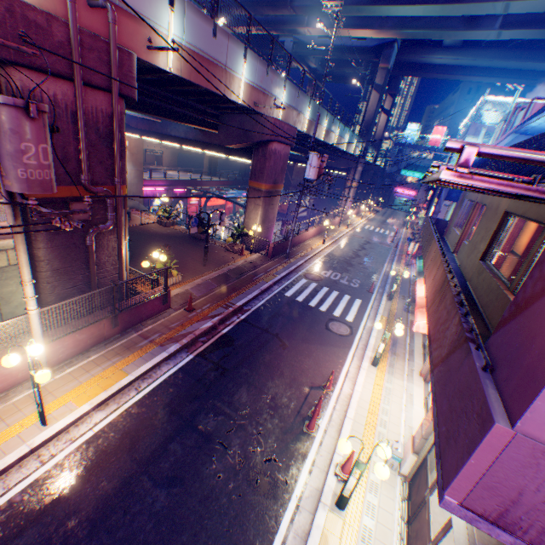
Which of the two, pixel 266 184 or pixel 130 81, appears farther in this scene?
pixel 266 184

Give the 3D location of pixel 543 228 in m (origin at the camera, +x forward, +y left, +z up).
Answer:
(5.92, -5.89, 0.95)

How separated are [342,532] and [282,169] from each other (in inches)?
787

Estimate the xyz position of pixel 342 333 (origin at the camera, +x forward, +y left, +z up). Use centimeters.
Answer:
(1348, -348, -301)

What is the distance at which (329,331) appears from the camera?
527 inches

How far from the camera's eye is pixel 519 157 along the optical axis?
74.4 inches

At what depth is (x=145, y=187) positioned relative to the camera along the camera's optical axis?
116ft

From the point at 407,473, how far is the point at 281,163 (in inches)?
744

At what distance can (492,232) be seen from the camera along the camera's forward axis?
28.3 feet

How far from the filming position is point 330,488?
6.70 metres

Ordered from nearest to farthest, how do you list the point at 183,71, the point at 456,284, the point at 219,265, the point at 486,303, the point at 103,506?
the point at 456,284 < the point at 103,506 < the point at 486,303 < the point at 183,71 < the point at 219,265

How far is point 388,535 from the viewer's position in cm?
604

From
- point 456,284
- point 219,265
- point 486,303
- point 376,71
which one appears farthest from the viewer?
point 376,71

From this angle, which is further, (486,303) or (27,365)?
(27,365)

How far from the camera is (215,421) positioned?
26.1 ft

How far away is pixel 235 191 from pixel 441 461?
42140 millimetres

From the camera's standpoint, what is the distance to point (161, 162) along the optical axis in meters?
61.8

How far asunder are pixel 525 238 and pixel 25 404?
14487mm

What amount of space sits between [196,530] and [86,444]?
3.42 m

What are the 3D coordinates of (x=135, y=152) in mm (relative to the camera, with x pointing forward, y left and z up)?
(28266, 14177, 12499)

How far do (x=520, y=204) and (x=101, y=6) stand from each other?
504 inches

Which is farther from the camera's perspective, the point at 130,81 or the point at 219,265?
the point at 219,265

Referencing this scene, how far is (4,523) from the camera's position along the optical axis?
5.25m
